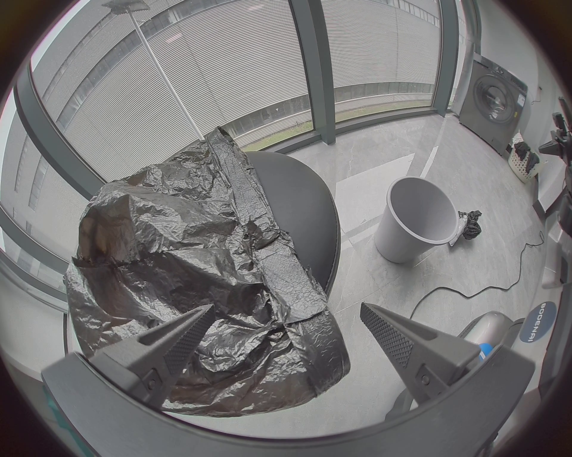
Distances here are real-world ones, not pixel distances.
How far are the spot at pixel (270, 280) and the spot at pixel (264, 223) from each other? Roughly is fine. Tell me briefly. roughly 52 mm
How far are the spot at pixel (202, 120) and the spot at pixel (230, 145) from each other? Roughly is fine. Tell me briefly. roughly 768 mm
How far are the spot at pixel (320, 93) and the spot at pixel (278, 131) from each other? Roughly is fine. Tell me briefly. roughly 358 mm
Of the spot at pixel (230, 145) and the spot at pixel (278, 131), which one is farther from the camera? Answer in a sentence. The spot at pixel (278, 131) is deeper.
The spot at pixel (202, 120) nearer to the lens than the spot at pixel (270, 280)? Reply YES or NO. NO.
